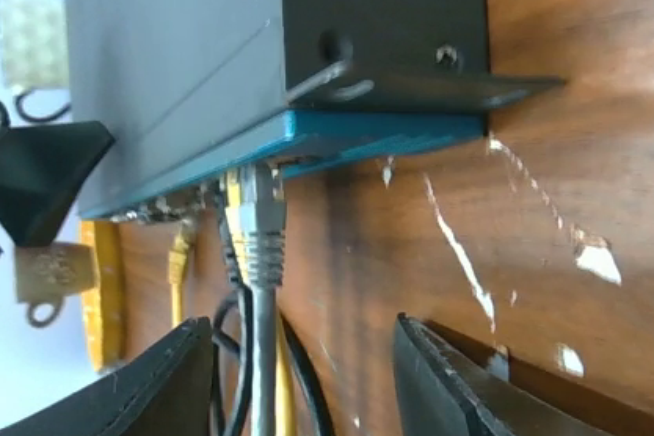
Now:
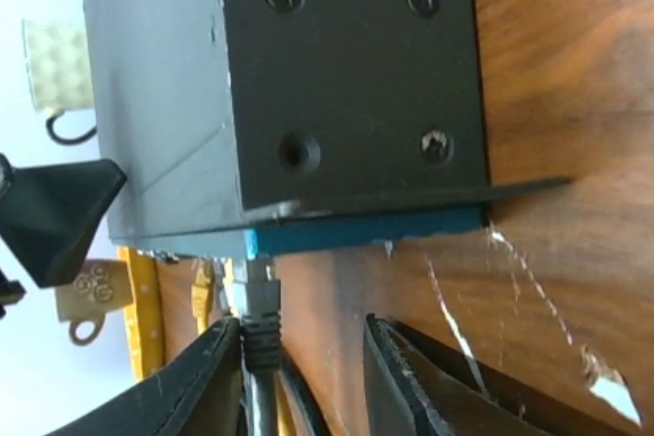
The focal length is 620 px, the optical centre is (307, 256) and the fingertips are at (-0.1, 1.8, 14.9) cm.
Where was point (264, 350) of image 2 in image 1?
[267, 266]
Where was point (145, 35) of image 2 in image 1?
out of view
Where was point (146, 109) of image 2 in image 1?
[157, 50]
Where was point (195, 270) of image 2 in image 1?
[175, 235]
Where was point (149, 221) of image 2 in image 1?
[147, 165]
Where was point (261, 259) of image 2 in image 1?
[275, 172]
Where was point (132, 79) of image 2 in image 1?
[129, 35]
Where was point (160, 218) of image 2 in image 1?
[165, 154]
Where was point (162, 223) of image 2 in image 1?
[166, 158]
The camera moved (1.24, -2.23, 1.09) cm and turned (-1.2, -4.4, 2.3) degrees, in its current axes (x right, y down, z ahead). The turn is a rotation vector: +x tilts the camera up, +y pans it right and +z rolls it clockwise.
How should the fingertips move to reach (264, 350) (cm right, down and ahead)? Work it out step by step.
In image 1: (267, 266)
Lens distortion: small
Corrected for the turn = (267, 266) rotated by (1.2, 4.4, -2.3) degrees = (315, 254)
Disparity in y = 254 − 350 = -96 px
Pixels from centre = 254 − 256 = -2 px
Depth = (focal length × move down − pixels from centre × move ahead) / disparity = (620 × (-2.23) − (-2) × 1.09) / (-96) = (-1382.6 − (-2.18)) / (-96) = -1380.42 / (-96) = 14.4 cm
Right of the camera = (x − centre x) × depth / focal length = (264 − 307) × 14.4 / 620 = -1.0 cm
Down from the camera = (y − centre y) × depth / focal length = (350 − 256) × 14.4 / 620 = 2.2 cm
Offset = (right, down, depth) − fingertips = (-1.0, 2.2, 14.4) − (-0.1, 1.8, 14.9) = (-0.9, 0.4, -0.5) cm
Between the fingers? yes
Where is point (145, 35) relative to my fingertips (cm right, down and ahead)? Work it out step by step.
In image 1: out of view, so can't triangulate
Depth by eye ≈ 16.7 cm
Right of the camera = (x − centre x) × depth / focal length = (145 − 307) × 16.7 / 620 = -4.4 cm
Down from the camera = (y − centre y) × depth / focal length = (35 − 256) × 16.7 / 620 = -6.0 cm
Offset = (right, down, depth) − fingertips = (-4.4, -6.0, 16.7) − (-0.1, 1.8, 14.9) = (-4.3, -7.8, 1.8) cm
Between the fingers? no
